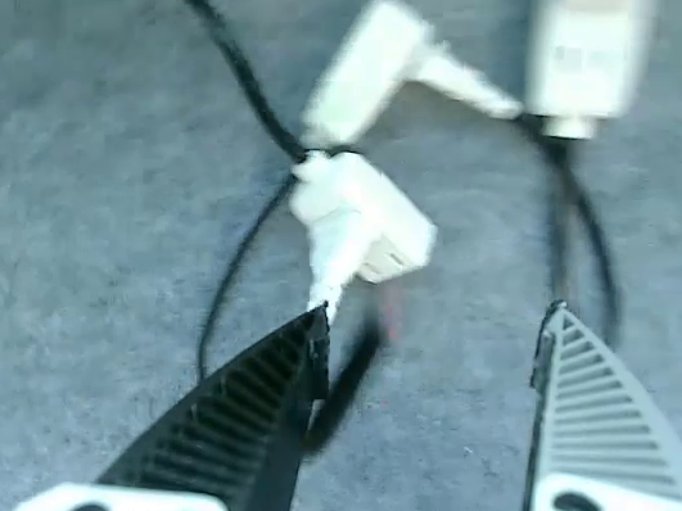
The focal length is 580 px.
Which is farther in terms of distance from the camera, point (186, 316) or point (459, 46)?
point (186, 316)

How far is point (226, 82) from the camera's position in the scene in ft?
0.804

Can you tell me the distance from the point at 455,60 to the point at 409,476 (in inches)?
7.22

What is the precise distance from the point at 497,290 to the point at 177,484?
18.0cm

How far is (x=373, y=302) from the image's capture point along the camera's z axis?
0.253m

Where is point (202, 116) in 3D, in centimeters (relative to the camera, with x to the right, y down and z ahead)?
(-6.0, -6.0, 25.1)

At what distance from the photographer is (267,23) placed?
23.6cm

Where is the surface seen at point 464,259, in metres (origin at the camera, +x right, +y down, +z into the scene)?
(0.051, 0.002, 0.239)

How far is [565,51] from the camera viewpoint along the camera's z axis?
190 mm

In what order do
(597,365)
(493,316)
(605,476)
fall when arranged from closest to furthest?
(605,476) < (597,365) < (493,316)

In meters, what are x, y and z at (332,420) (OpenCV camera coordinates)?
(-0.004, 0.077, 0.271)

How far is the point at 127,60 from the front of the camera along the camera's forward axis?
25.3 centimetres

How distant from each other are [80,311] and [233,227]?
0.308ft

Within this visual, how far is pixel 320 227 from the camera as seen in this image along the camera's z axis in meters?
0.214

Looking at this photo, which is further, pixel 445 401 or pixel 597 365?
pixel 445 401

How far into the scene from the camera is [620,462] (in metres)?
0.082

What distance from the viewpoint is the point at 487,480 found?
0.261 meters

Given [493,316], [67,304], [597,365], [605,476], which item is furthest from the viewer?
[67,304]

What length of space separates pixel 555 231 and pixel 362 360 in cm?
9.9

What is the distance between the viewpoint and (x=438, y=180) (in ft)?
0.766

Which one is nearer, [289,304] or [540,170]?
[540,170]

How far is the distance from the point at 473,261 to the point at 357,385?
0.078 m

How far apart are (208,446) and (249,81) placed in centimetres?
18.3
